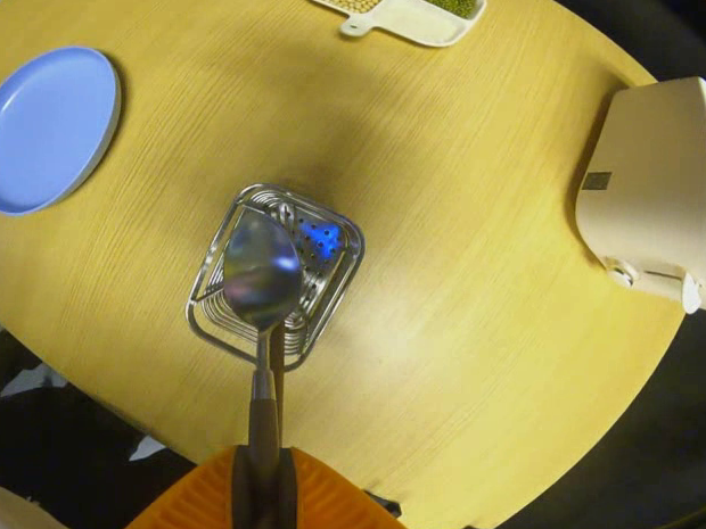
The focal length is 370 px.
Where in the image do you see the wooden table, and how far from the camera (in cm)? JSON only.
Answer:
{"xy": [443, 226], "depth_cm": 29.3}

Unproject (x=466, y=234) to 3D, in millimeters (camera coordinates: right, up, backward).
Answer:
(93, 29, -294)

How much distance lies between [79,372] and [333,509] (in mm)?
337

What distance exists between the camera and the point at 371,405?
0.29 meters

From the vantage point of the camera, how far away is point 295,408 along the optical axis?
0.29 metres

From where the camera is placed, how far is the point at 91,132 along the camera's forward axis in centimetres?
26.5

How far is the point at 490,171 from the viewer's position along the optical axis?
294 mm

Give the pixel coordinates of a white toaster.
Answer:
(659, 186)

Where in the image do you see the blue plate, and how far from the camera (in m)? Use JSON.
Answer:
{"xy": [44, 126], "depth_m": 0.262}

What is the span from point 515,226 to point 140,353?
35.2cm

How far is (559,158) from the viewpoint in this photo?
29.9 cm

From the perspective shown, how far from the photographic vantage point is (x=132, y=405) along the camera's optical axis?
28.9cm

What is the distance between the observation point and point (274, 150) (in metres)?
0.28

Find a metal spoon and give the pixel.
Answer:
(261, 272)

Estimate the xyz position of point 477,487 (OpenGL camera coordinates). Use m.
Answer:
(0.147, -0.253, -0.308)

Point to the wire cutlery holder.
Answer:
(230, 321)

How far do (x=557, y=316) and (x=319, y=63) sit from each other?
326 millimetres

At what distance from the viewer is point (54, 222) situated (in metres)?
0.27

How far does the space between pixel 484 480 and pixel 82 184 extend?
20.48 inches
